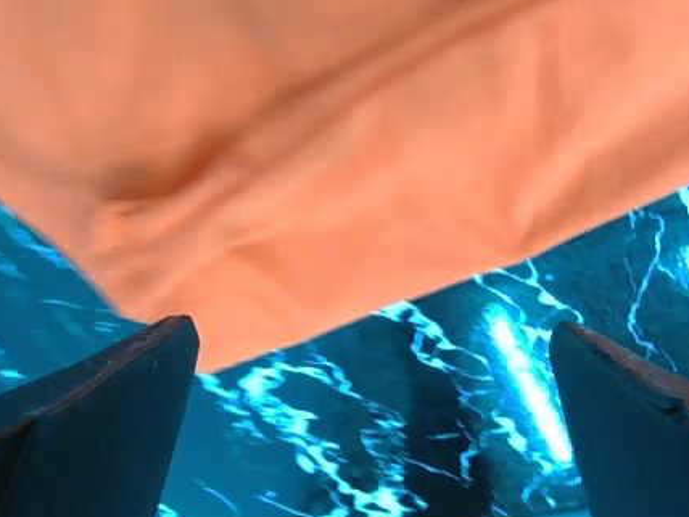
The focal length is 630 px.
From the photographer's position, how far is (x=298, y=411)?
324 millimetres

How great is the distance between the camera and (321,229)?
0.791 ft

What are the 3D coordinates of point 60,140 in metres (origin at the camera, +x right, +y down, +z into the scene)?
(-0.106, -0.044, 0.240)

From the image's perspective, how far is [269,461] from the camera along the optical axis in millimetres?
353

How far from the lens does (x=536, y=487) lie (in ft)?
1.117

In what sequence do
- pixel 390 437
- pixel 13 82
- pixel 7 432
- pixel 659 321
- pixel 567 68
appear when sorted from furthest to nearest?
1. pixel 390 437
2. pixel 659 321
3. pixel 13 82
4. pixel 567 68
5. pixel 7 432

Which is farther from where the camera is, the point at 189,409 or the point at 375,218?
the point at 189,409

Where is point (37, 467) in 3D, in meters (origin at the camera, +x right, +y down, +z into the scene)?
(-0.040, 0.027, 0.084)

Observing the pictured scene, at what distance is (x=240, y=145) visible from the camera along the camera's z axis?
226 millimetres

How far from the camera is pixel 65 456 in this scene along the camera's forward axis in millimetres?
91

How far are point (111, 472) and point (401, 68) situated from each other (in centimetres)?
15.0

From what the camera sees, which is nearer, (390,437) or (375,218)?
(375,218)

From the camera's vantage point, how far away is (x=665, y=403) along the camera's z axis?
3.58 inches

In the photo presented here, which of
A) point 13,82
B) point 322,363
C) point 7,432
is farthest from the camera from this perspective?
point 322,363

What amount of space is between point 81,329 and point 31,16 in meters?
0.148

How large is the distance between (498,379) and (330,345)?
8.0 centimetres

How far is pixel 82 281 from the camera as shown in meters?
0.286

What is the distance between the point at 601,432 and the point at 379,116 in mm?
132

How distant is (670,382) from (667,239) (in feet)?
0.509

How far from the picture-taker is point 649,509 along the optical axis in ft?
0.311

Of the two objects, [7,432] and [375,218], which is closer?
[7,432]

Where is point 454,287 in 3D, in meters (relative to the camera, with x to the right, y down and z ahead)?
(0.046, 0.012, 0.262)

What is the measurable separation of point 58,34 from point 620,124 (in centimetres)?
19.3
